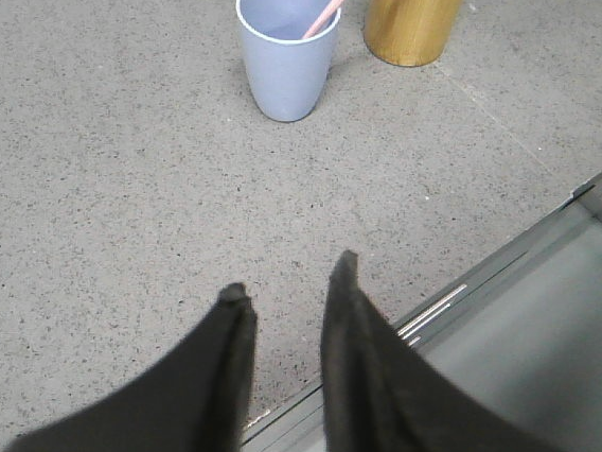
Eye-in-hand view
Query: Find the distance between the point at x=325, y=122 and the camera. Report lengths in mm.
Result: ~465 mm.
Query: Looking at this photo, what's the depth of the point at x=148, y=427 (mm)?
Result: ~65 mm.
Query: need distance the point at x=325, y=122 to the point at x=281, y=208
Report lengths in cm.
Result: ~9.8 cm.
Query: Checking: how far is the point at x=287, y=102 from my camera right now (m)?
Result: ~0.429 m.
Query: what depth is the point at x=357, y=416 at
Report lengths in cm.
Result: ~9.1 cm.
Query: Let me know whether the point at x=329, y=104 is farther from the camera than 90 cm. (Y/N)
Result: N.
